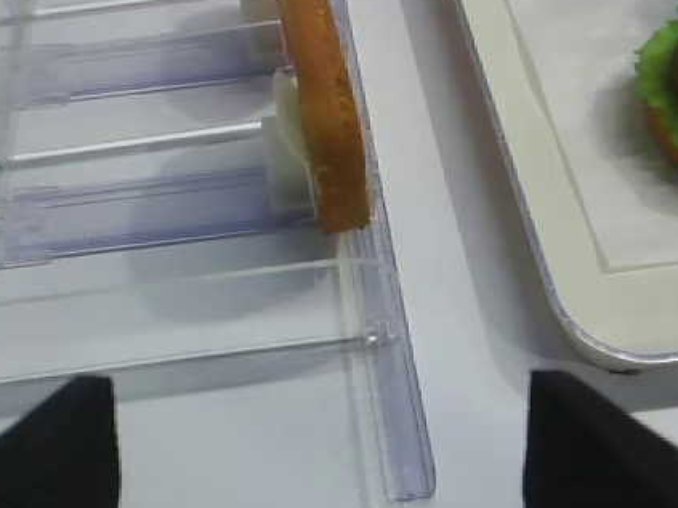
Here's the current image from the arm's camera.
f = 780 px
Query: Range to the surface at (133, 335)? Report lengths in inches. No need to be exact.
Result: 12 inches
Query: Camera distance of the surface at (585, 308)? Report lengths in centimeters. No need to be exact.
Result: 30 centimeters
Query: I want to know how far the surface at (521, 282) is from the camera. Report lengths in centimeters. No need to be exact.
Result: 32 centimeters
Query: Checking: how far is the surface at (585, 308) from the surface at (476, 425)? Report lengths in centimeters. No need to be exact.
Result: 6 centimeters
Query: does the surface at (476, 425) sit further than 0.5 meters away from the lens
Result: no
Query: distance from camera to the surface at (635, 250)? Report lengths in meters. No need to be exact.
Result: 0.31 meters
